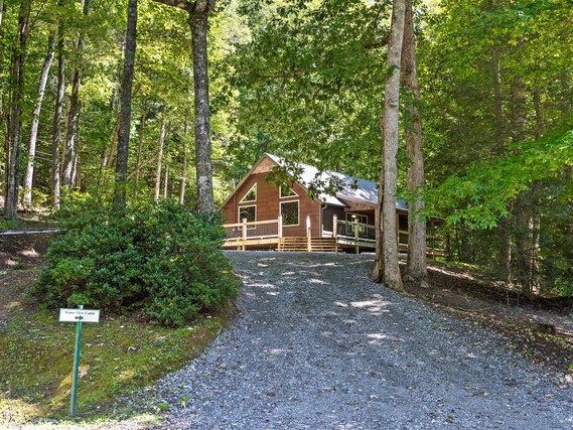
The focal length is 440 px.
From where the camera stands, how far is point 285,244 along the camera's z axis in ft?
68.8

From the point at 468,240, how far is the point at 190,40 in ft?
38.5

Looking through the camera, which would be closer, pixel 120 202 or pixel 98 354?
pixel 98 354

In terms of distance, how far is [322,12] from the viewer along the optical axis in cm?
1183

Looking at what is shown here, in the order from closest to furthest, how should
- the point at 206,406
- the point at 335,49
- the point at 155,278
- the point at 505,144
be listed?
the point at 206,406 < the point at 155,278 < the point at 335,49 < the point at 505,144

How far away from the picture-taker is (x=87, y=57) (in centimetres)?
1624

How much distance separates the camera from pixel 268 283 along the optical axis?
396 inches

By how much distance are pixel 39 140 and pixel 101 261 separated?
933 inches

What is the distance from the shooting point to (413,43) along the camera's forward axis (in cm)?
1201

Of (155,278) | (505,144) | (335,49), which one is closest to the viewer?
(155,278)

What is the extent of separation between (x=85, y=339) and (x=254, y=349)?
2.16 m

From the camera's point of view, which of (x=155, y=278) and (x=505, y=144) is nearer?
(x=155, y=278)

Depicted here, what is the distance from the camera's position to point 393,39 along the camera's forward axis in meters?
10.6

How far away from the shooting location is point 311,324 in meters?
7.50

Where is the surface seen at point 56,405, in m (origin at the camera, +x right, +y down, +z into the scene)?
(-2.22, 1.84, 4.28)

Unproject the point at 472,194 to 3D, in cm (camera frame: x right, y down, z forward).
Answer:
(274, -30, 655)

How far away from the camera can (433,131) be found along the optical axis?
50.3 feet

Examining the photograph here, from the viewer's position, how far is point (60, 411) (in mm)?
4187

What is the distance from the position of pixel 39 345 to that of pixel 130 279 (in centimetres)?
156

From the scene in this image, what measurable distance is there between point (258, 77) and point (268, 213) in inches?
464

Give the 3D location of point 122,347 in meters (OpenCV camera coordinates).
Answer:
(-1.98, 1.60, 5.34)

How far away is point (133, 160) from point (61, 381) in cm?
2619
